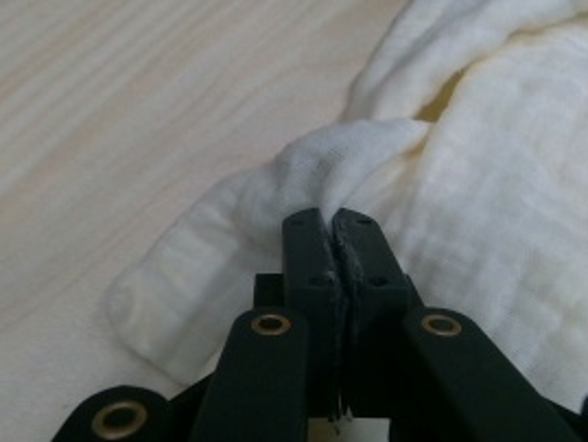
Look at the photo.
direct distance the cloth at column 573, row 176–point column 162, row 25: 11.9 centimeters
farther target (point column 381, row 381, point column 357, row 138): Point column 357, row 138
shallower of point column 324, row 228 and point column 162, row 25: Point column 324, row 228
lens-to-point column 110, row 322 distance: 11.1 centimeters
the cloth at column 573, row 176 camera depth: 9.6 centimeters
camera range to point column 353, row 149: 9.5 centimeters
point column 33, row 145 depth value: 12.7 centimeters
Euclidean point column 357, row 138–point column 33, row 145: 8.9 centimeters
